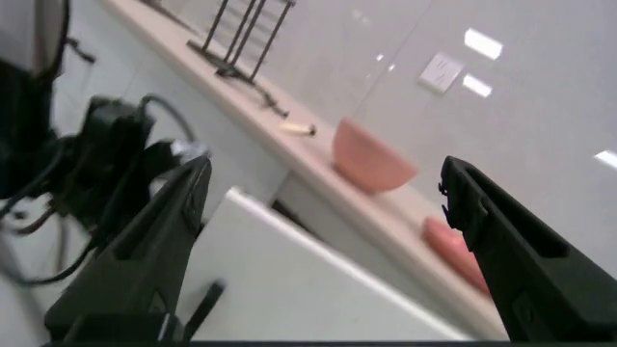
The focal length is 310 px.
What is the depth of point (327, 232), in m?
0.396
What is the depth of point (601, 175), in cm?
71.5
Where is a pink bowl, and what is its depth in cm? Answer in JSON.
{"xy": [369, 164], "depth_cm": 42.4}
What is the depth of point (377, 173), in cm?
42.6
